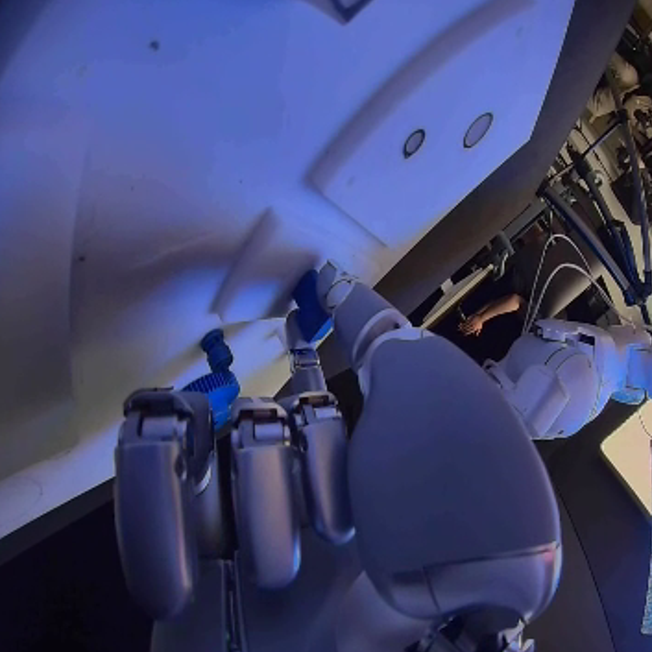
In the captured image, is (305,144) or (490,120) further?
(490,120)

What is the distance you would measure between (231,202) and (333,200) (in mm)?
42

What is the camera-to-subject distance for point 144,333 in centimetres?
9.3

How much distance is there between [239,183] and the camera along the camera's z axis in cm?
7.7

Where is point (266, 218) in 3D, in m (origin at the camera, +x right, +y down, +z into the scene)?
(-0.024, -0.034, 0.097)

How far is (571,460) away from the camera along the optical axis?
1.308 m

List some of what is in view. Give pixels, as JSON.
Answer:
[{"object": "board", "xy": [146, 135]}]

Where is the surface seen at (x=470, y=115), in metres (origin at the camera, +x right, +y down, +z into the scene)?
(0.067, -0.087, 0.096)

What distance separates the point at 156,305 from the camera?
89 mm

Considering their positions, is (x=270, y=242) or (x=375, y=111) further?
(x=270, y=242)

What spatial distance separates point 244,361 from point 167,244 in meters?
0.122

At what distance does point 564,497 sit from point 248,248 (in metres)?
2.344

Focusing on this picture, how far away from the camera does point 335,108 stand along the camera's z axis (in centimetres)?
7.5

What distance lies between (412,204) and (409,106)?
0.073 m

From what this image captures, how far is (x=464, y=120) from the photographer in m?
0.099

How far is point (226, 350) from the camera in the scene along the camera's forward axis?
13.1 cm

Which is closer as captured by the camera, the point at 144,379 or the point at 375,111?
the point at 375,111

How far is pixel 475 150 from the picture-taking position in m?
0.129
